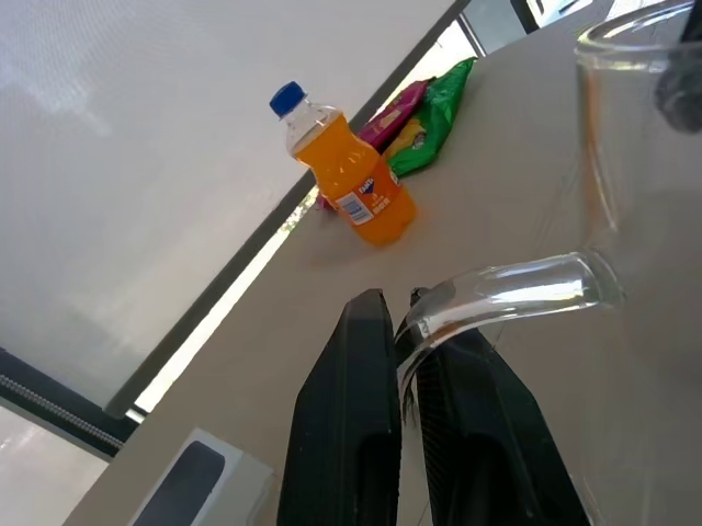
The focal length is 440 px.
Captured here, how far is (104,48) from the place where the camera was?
0.60m

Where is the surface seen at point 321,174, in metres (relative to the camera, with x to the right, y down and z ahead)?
(-0.024, -0.074, 0.362)

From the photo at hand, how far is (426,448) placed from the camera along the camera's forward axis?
2.95 inches

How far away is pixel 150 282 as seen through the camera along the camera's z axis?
645mm

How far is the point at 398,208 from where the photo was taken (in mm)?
381

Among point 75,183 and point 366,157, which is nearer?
point 366,157

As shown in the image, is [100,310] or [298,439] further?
[100,310]

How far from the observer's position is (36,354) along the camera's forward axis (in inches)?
22.55

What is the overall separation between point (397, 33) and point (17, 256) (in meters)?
0.78

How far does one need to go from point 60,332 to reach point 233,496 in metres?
0.47

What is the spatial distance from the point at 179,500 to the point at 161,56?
2.010 ft

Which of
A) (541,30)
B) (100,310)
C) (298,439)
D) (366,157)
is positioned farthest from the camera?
(100,310)

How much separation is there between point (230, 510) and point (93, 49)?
631 millimetres

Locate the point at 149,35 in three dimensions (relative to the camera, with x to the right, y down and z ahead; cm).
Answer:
(-29.5, -33.6, 63.2)

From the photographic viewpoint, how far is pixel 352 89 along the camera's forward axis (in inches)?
32.76

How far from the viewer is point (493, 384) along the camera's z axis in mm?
67

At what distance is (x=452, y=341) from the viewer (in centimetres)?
7.3
